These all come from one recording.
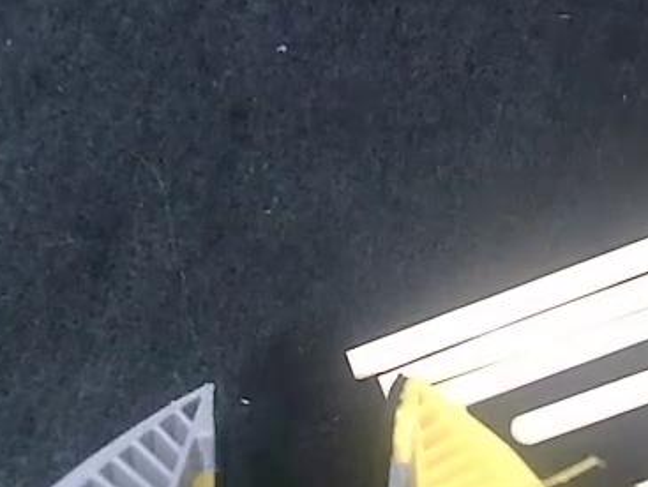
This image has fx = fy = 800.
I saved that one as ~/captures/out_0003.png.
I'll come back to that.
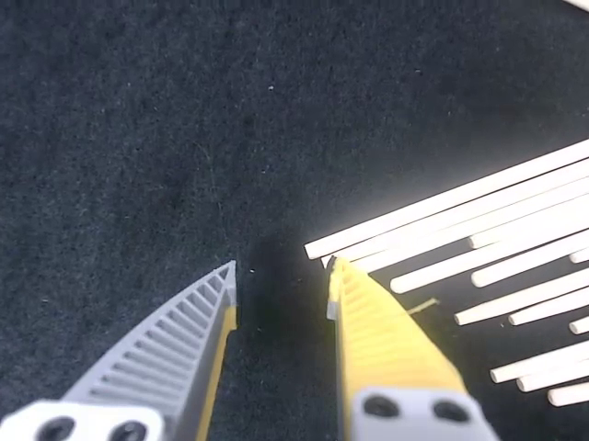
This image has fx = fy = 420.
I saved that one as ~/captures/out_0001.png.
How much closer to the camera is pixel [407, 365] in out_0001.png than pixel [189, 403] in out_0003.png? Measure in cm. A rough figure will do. 3 cm
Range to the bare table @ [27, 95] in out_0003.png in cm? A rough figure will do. 14 cm
